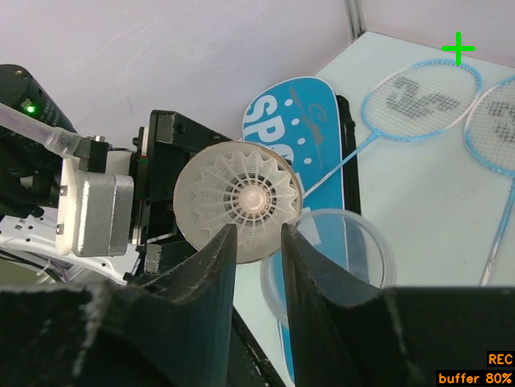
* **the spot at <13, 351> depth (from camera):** 3 cm
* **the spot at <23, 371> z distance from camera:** 3 cm
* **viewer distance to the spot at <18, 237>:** 44 cm
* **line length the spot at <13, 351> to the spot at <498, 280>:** 54 cm
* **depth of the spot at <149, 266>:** 21 cm
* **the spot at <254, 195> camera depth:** 17 cm
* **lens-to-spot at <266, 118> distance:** 78 cm
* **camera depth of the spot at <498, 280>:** 43 cm
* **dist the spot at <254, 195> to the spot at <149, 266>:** 10 cm
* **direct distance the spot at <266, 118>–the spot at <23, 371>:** 78 cm
